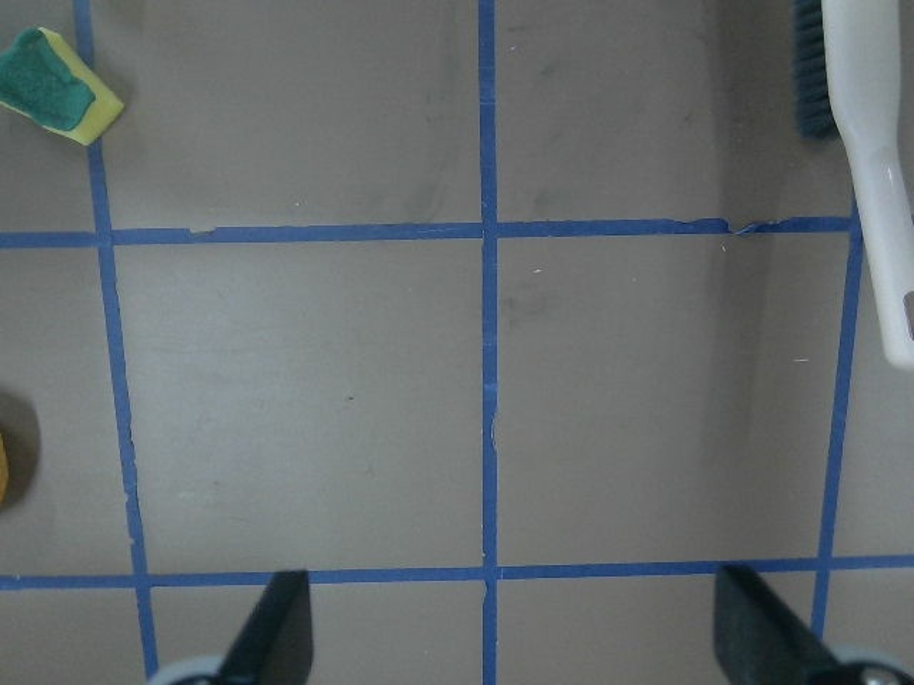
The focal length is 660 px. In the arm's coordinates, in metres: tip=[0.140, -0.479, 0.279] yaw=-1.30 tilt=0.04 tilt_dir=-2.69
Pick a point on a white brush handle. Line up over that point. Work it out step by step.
White brush handle: pixel (861, 27)
Spot straight below the gripper: (476, 375)
Error right in the picture ≈ 0.208 m
Error up in the picture ≈ 0.199 m
Picture right, in the arm's axes = (cos(yaw), sin(yaw)) = (cos(-1.30), sin(-1.30)) = (0.267, -0.964)
Picture up, in the arm's axes = (-sin(yaw), cos(yaw)) = (0.964, 0.267)
Move = error right × picture right + error up × picture up = 0.208 × (0.267, -0.964) + 0.199 × (0.964, 0.267) = (0.247, -0.147) m
New position = tip + move = (0.140, -0.479) + (0.247, -0.147) = (0.387, -0.626) m
Distance to move = √(0.247² + (-0.147)²) = 0.287 m
Lined up before moving (within 0.02 m)? 0.287 ≥ 0.02, so no
